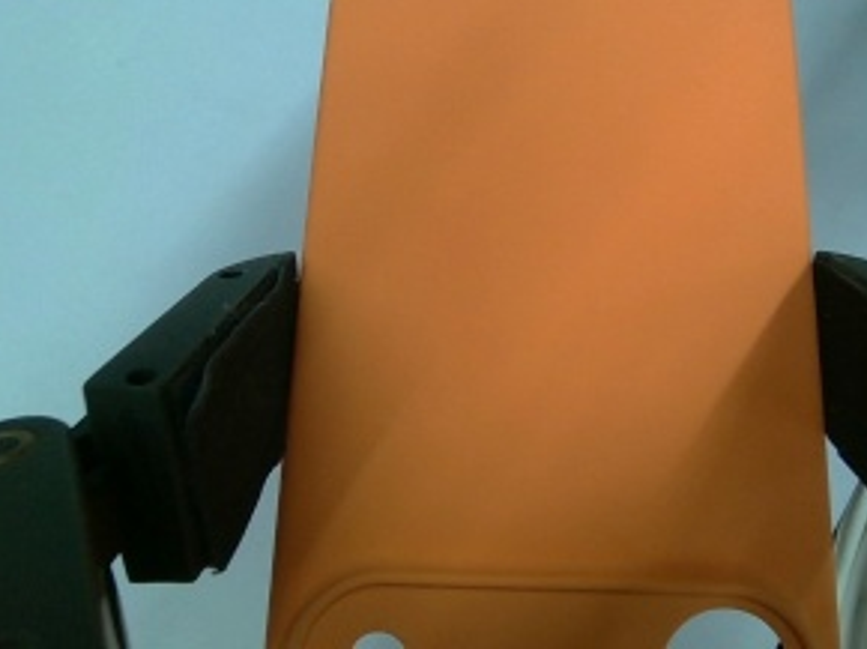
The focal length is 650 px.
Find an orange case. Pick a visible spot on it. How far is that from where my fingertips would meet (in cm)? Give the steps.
Where the fingertips would meet: pixel (569, 302), depth: about 11.2 cm
Orange case: pixel (557, 483), depth: about 8.0 cm
Ahead = object depth - fingertip depth = 8.0 - 11.2 = -3.2 cm
Right of the fingertips: about -0.4 cm
Down from the fingertips: about 2.2 cm
Total distance = sqrt(ahead^2 + right^2 + down^2) = sqrt((-3.2)^2 + (-0.4)^2 + 2.2^2) = 3.9 cm
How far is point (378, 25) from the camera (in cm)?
9.3
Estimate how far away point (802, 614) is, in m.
0.078
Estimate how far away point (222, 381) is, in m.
0.068
